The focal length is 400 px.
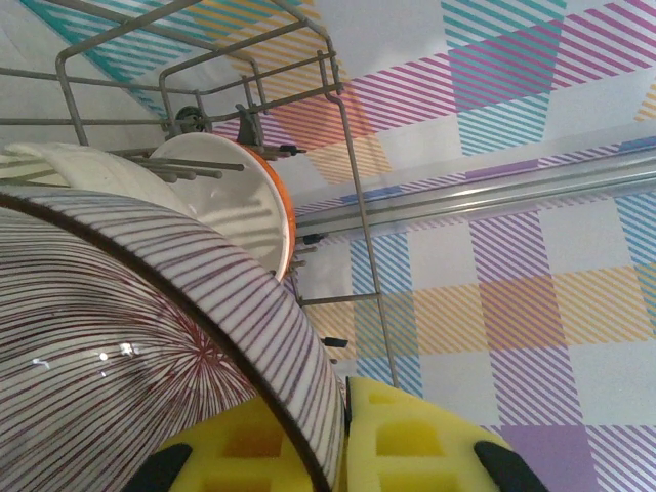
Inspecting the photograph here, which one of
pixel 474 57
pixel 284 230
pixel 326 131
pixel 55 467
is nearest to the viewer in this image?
pixel 55 467

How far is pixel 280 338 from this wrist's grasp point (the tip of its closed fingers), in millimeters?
38

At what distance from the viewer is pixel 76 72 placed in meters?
0.287

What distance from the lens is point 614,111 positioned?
1.359 ft

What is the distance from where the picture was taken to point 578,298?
0.486 metres

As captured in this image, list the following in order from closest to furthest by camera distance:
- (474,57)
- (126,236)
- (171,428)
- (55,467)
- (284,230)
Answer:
(126,236) → (55,467) → (171,428) → (284,230) → (474,57)

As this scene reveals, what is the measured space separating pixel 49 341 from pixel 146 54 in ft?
0.942

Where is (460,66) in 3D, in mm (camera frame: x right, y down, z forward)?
(122, -161, 355)

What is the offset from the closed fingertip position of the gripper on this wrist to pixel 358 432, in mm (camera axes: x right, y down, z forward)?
(4, -5, -27)

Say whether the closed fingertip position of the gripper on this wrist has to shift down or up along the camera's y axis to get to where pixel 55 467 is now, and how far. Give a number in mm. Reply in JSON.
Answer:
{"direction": "down", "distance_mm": 27}

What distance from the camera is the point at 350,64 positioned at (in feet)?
1.155

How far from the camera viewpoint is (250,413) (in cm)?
7.2

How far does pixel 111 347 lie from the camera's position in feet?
0.421

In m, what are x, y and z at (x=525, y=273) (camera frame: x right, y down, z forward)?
(0.261, 0.033, 0.517)

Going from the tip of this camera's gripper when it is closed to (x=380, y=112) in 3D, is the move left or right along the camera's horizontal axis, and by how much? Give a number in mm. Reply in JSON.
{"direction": "right", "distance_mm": 58}

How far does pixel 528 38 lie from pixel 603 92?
0.122 m

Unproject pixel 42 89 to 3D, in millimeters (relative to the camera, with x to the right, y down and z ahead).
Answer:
(-184, -103, 261)

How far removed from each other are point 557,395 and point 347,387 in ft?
1.599

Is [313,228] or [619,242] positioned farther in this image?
[313,228]

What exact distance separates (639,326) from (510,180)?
0.223 m

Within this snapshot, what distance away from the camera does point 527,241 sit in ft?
1.729

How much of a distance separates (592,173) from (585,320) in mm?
182

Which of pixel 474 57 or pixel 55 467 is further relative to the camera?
pixel 474 57

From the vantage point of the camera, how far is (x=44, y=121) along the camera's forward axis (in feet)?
0.837

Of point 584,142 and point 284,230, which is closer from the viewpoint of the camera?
point 284,230

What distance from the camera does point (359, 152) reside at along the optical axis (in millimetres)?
479

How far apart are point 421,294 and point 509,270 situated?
118mm
